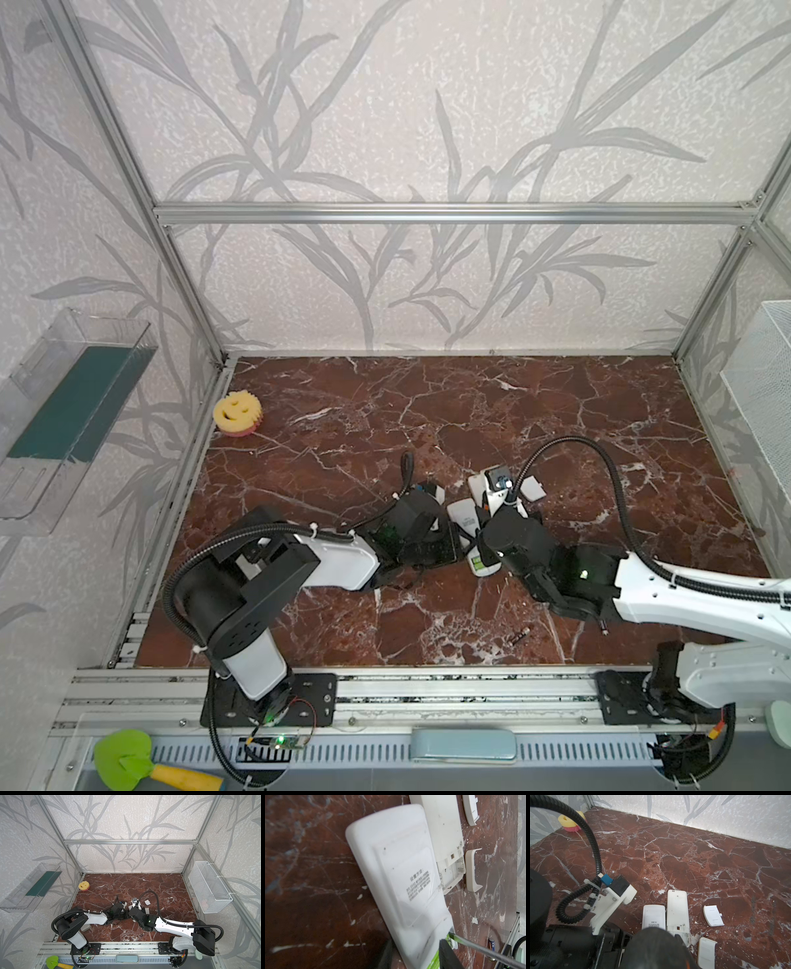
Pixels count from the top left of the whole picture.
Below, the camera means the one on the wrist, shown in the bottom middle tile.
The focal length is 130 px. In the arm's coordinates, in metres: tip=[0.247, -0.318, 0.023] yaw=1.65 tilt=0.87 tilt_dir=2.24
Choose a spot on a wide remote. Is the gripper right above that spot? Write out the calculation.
Wide remote: at (400, 869)
Spot straight below the gripper: (413, 948)
Error right in the image ~ -0.016 m
Error up in the image ~ 0.052 m
Image right, in the arm's axes = (cos(yaw), sin(yaw)) = (cos(1.65), sin(1.65)) = (-0.079, 0.997)
Image up, in the arm's axes = (-sin(yaw), cos(yaw)) = (-0.997, -0.079)
Move = error right * image right + error up * image up = -0.016 * (-0.079, 0.997) + 0.052 * (-0.997, -0.079) = (-0.051, -0.020) m
New position = tip + move = (0.247, -0.318) + (-0.051, -0.020) = (0.196, -0.338) m
Length of the move = sqrt((-0.051)**2 + (-0.020)**2) = 0.055 m
Lined up (within 0.02 m)? 0.055 >= 0.02, so no
